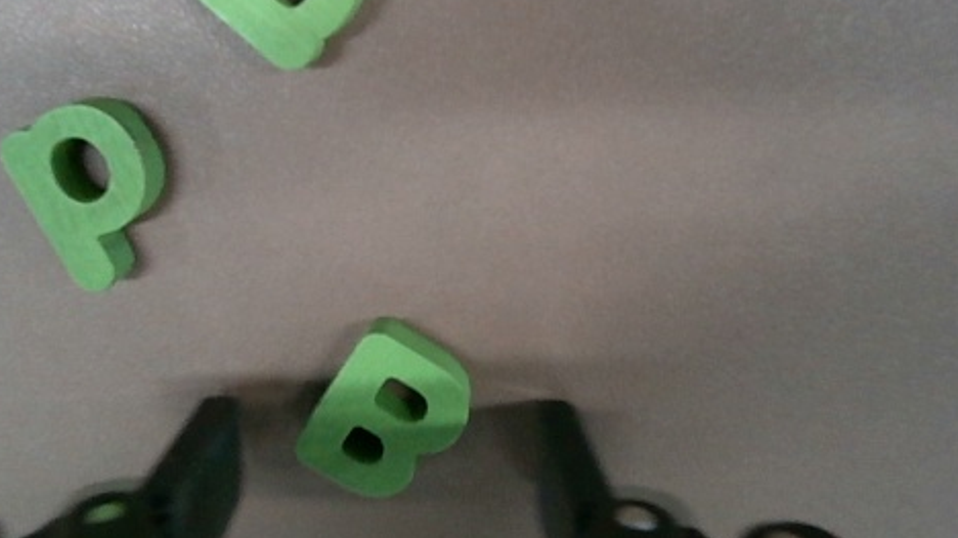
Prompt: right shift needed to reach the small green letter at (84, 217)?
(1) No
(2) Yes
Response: (1) No

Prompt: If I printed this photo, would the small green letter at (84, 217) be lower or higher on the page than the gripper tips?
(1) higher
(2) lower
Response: (1) higher

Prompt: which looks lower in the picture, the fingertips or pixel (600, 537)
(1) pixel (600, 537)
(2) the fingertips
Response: (1) pixel (600, 537)

